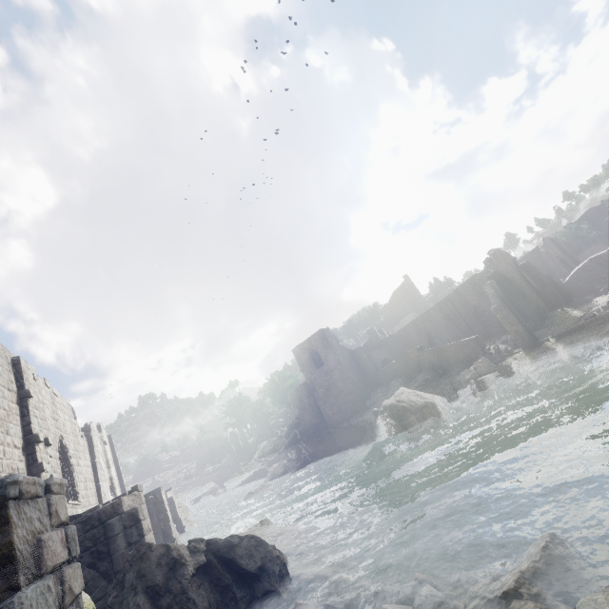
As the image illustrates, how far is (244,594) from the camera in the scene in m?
7.19

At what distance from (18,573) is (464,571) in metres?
7.61

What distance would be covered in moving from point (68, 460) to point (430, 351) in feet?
95.2

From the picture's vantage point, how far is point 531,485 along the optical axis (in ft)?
31.2

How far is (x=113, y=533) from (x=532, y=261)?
46929mm

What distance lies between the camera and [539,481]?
31.3ft

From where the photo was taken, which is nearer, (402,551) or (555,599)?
(555,599)

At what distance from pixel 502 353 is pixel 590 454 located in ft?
53.5

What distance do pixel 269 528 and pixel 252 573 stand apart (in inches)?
231

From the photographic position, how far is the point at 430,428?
65.1 feet

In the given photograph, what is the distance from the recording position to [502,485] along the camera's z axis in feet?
34.1

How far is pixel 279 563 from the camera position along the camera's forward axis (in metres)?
7.70

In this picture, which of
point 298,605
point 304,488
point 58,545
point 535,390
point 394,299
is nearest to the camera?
point 58,545

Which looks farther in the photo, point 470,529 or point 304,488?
point 304,488

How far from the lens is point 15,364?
12117mm

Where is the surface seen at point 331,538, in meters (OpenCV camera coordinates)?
(0.93, 8.00, 10.43)

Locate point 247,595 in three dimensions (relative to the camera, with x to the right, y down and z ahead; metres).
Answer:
(-1.34, 6.89, 7.22)

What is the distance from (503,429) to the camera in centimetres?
1581

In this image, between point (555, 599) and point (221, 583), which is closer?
point (555, 599)

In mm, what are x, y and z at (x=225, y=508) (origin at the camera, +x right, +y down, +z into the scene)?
(-7335, 18842, 28109)

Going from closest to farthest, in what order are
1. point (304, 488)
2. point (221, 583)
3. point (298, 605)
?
point (298, 605) < point (221, 583) < point (304, 488)

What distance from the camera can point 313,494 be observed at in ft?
69.2

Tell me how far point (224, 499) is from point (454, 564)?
32295 mm
